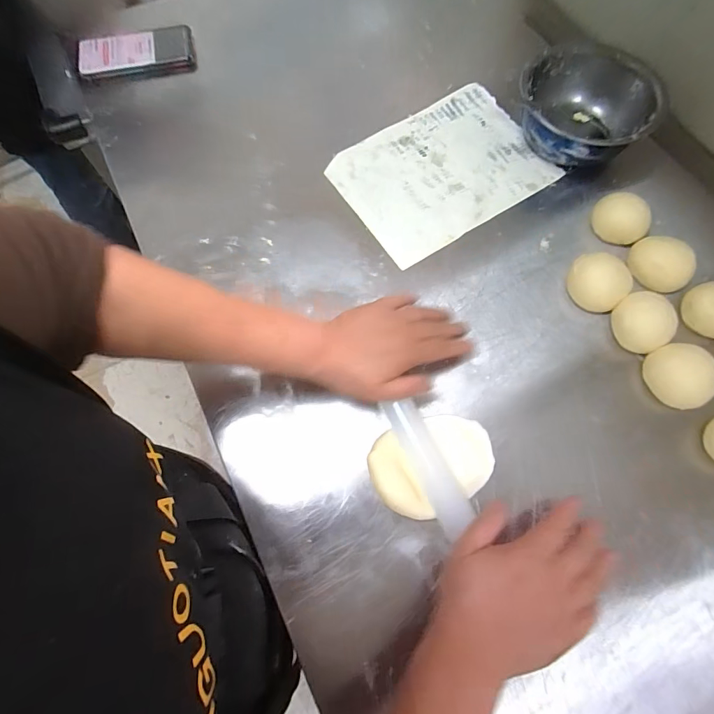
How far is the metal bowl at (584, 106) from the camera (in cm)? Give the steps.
Edges: (522, 106), (667, 106)
True span ≈ 17.8 cm
Span in pixels = 667 − 522 = 145 px
Focal length ≈ 410 px
Depth = focal length × true span ÷ span in pixels = 410 × 17.8 ÷ 145 = 50.3 cm
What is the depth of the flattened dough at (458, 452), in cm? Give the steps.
Edges: (366, 466), (494, 466)
True span ≈ 11.9 cm
Span in pixels = 494 − 366 = 128 px
Depth = focal length × true span ÷ span in pixels = 410 × 11.9 ÷ 128 = 38.1 cm
